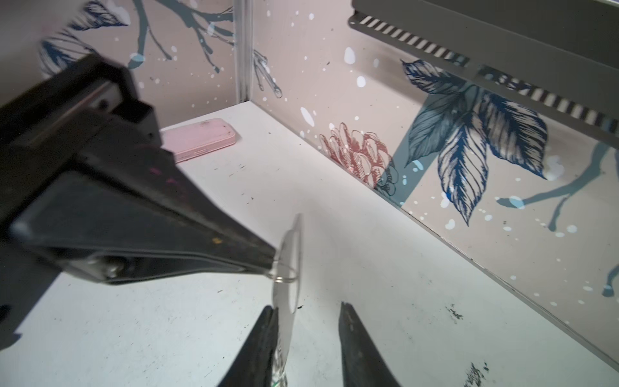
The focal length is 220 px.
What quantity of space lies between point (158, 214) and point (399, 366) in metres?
0.42

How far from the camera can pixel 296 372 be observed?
0.31 metres

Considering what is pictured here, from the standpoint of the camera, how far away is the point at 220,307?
0.35 meters

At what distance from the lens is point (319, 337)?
0.35 meters

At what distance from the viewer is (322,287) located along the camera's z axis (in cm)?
39.9

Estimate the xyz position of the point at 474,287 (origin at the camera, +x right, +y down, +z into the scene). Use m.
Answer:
(0.357, 0.193, 0.464)

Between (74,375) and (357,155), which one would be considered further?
(357,155)

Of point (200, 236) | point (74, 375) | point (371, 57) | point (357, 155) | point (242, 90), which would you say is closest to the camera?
point (200, 236)

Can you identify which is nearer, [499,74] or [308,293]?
[499,74]

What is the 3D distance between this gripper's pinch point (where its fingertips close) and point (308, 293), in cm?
31.6

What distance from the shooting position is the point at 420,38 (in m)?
0.31

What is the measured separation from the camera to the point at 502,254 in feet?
1.62

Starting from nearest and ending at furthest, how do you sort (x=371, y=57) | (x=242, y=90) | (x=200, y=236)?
1. (x=200, y=236)
2. (x=371, y=57)
3. (x=242, y=90)

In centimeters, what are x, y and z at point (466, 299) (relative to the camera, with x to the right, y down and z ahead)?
(32.3, 20.6, 44.4)

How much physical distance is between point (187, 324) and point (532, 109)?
1.751 feet

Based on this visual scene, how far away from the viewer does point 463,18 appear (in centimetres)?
24.8

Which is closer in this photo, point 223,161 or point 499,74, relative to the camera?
point 499,74

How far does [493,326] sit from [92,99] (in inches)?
24.38

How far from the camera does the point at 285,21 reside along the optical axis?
581 millimetres

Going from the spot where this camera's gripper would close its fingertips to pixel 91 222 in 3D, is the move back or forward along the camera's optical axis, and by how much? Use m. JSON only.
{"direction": "back", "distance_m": 0.029}

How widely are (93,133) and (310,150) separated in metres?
0.59

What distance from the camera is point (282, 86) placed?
2.243ft

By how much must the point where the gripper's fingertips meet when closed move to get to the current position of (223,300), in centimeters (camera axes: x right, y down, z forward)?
(-13.7, 11.5, 25.8)

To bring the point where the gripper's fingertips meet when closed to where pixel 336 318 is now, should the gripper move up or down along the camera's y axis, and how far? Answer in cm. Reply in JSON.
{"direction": "down", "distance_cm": 15.2}

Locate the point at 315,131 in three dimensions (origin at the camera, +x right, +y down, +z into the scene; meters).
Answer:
(0.023, -0.174, 0.682)

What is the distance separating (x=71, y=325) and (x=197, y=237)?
386mm

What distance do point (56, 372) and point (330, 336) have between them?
357 millimetres
